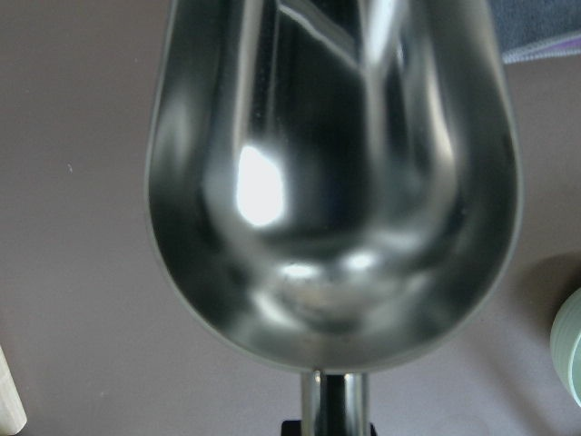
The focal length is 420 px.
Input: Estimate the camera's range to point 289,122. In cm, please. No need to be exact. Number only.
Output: 16
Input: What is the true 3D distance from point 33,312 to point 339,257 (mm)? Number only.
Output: 297
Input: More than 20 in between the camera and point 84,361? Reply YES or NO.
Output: NO
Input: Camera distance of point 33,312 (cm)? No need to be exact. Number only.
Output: 33
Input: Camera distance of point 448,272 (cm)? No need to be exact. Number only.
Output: 14
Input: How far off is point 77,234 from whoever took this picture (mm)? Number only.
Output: 321
